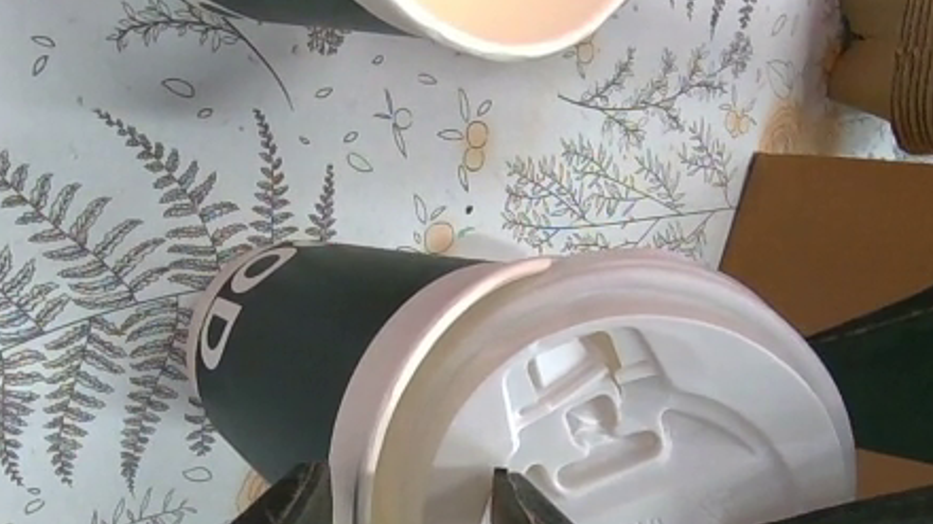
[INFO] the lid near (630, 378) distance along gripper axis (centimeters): 1.3
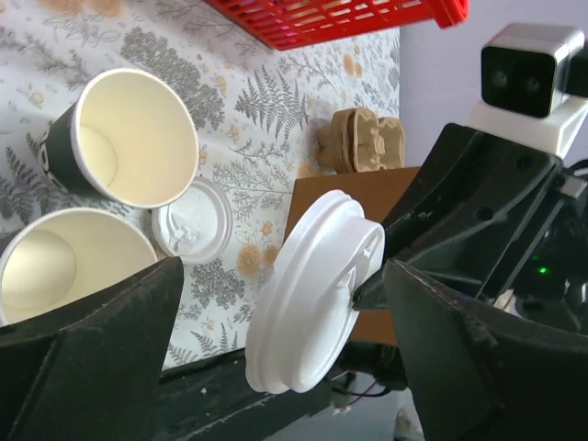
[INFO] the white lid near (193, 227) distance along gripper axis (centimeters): 15.2
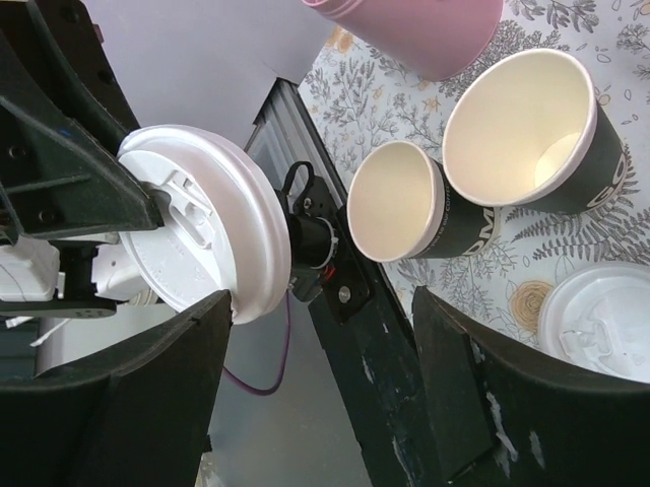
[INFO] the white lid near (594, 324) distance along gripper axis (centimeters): 4.7
